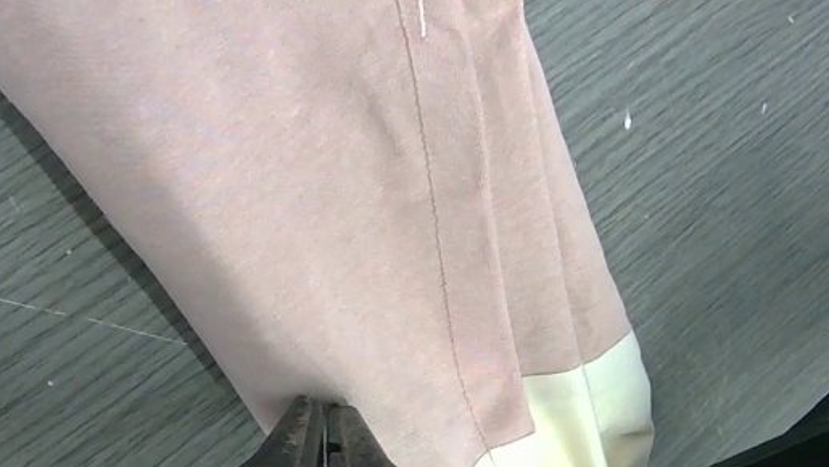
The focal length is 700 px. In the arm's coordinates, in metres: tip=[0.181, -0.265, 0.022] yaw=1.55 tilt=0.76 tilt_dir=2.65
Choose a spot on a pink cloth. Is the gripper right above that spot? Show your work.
Pink cloth: at (284, 95)
Going straight down, the gripper lands at: (305, 400)
Offset right in the image ≈ -0.006 m
Offset up in the image ≈ 0.065 m
Image right, in the arm's axes = (cos(yaw), sin(yaw)) = (cos(1.55), sin(1.55)) = (0.021, 1.000)
Image up, in the arm's axes = (-sin(yaw), cos(yaw)) = (-1.000, 0.021)
Move = offset right × image right + offset up × image up = -0.006 × (0.021, 1.000) + 0.065 × (-1.000, 0.021) = (-0.065, -0.005) m
New position = tip + move = (0.181, -0.265) + (-0.065, -0.005) = (0.116, -0.270) m
Distance to move = √((-0.065)² + (-0.005)²) = 0.065 m
Lined up (within 0.02 m)? 0.065 ≥ 0.02, so no
